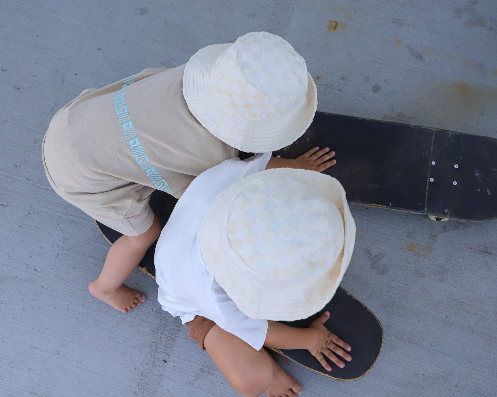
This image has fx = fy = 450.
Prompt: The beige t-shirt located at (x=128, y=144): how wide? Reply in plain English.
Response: My estimate is 10.8 inches.

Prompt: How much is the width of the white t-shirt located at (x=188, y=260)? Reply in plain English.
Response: Roughly 12.2 inches.

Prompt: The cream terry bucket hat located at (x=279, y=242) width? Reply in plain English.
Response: Approximately 10.1 inches.

